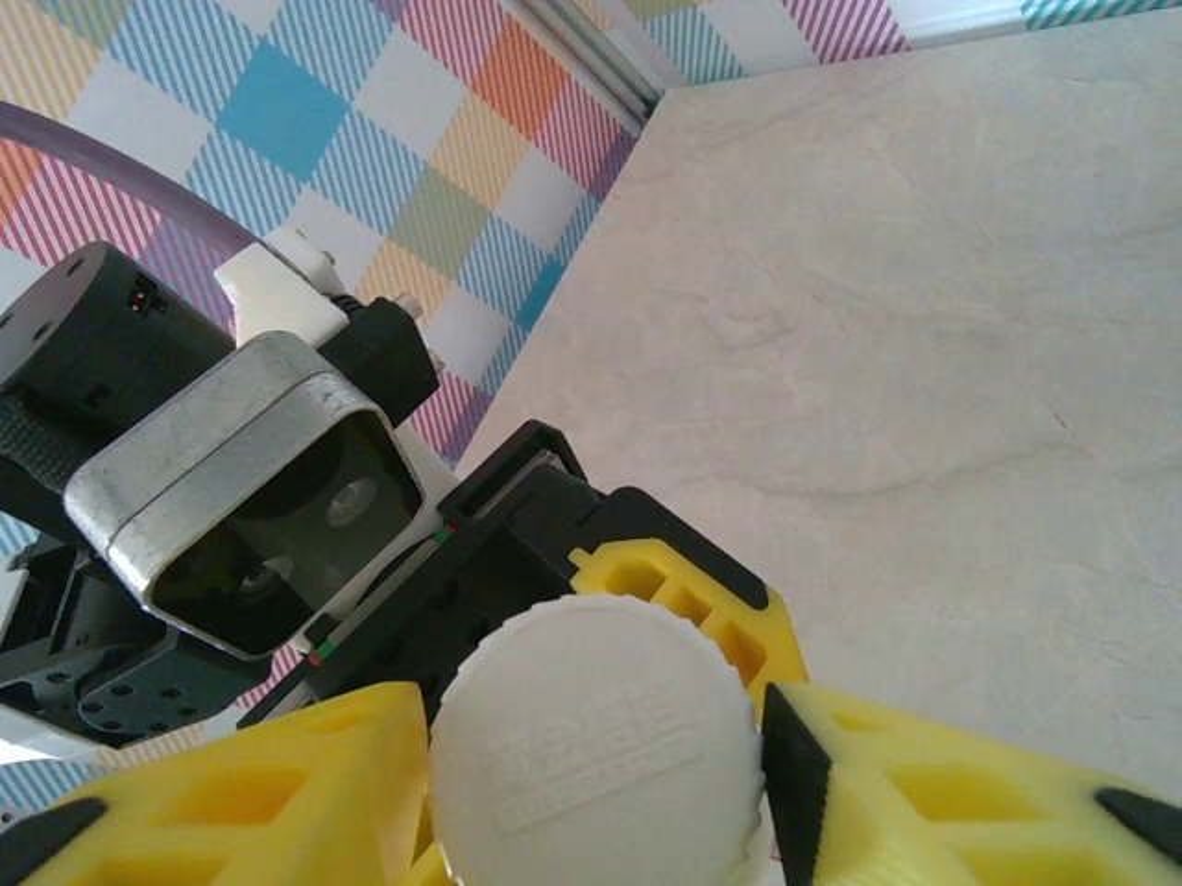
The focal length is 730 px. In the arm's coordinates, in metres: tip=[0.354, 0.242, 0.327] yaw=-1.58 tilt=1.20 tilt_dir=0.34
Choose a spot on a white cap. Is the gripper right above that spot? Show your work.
White cap: pixel (597, 737)
Going straight down, the gripper lands at: (594, 719)
Offset right in the picture ~ 0.006 m
Offset up in the picture ~ -0.004 m
Picture right, in the arm's axes = (cos(yaw), sin(yaw)) = (cos(-1.58), sin(-1.58)) = (-0.009, -1.000)
Picture up, in the arm's axes = (-sin(yaw), cos(yaw)) = (1.000, -0.009)
Move = offset right * picture right + offset up * picture up = 0.006 * (-0.009, -1.000) + (-0.004) * (1.000, -0.009) = (-0.004, -0.006) m
New position = tip + move = (0.354, 0.242) + (-0.004, -0.006) = (0.350, 0.236) m
Distance to move = sqrt((-0.004)**2 + (-0.006)**2) = 0.007 m
Lined up (within 0.02 m)? 0.007 < 0.02, so yes
